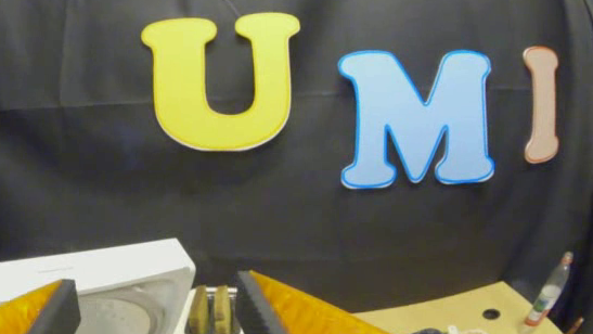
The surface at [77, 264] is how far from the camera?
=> The surface at [77, 264] sits about 25.6 centimeters away.
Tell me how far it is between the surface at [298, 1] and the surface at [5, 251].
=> It comes to 111.7 centimeters.
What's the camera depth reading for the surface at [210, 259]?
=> Estimated at 76.9 centimeters.
